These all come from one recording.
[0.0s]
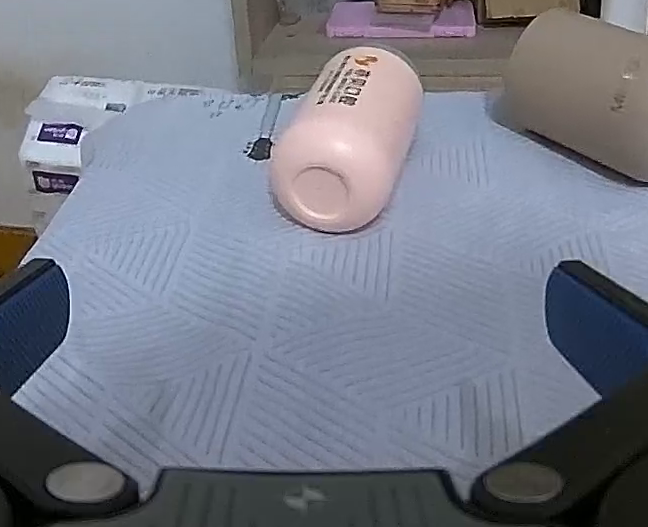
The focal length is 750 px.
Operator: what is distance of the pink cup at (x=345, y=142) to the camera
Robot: 34.1 centimeters
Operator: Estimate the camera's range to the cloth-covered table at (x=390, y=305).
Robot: 32.6 centimeters
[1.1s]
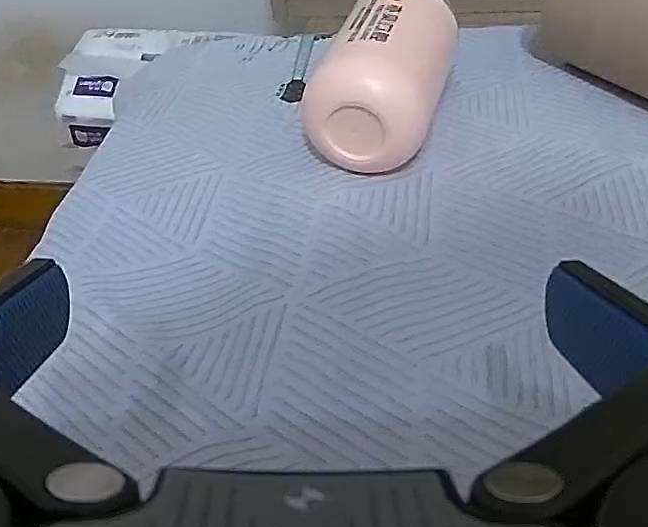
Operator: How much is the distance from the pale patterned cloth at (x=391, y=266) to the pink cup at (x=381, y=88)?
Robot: 8.0 centimeters
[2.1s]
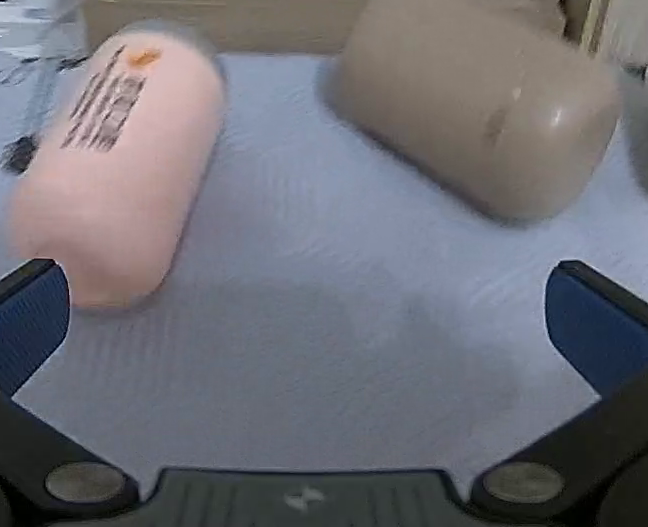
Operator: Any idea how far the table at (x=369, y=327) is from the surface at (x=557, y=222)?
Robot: 10.4 centimeters
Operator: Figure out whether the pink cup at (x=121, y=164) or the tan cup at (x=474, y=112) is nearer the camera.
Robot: the pink cup
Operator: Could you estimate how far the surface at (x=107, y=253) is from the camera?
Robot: 24.1 centimeters
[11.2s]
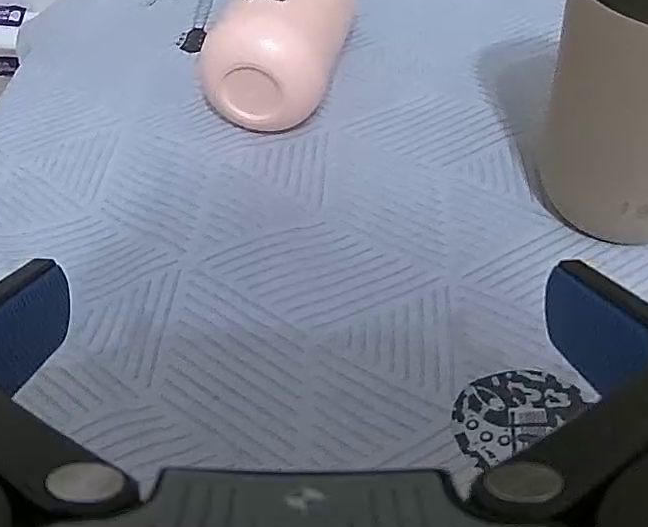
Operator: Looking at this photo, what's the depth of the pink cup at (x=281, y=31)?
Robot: 32.0 centimeters
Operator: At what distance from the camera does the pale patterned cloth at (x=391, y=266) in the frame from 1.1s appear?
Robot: 30.6 centimeters
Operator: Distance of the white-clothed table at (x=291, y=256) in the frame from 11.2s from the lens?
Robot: 30.1 centimeters
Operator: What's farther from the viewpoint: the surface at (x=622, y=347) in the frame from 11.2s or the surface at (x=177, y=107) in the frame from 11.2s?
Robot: the surface at (x=177, y=107) in the frame from 11.2s
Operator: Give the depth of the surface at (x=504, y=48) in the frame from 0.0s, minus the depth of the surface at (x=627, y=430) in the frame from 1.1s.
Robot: 71.8 centimeters
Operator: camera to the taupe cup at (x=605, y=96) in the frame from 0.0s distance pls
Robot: 37.2 centimeters
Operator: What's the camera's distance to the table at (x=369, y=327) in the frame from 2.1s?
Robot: 27.7 centimeters
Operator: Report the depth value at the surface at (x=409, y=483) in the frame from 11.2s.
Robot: 6.7 centimeters
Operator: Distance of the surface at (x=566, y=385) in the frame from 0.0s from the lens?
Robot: 27.8 centimeters
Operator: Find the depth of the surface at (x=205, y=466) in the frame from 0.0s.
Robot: 25.5 centimeters
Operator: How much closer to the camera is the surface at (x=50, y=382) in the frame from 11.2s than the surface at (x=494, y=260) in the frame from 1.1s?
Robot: 4.6 centimeters
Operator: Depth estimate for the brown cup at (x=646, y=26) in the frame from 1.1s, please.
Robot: 34.3 centimeters
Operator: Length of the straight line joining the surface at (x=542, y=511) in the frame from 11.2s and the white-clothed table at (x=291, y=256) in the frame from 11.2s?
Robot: 24.1 centimeters
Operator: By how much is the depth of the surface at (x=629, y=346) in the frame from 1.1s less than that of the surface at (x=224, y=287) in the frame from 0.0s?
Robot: 22.5 centimeters
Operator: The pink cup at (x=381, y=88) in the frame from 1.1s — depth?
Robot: 32.4 centimeters
